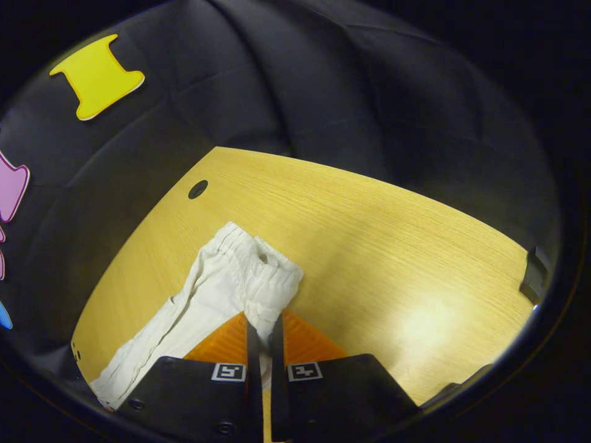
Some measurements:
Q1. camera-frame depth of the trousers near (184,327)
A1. 149 mm

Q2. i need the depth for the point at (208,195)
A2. 299 mm

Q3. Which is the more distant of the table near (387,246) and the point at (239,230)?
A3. the point at (239,230)

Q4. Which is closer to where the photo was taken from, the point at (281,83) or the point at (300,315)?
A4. the point at (300,315)

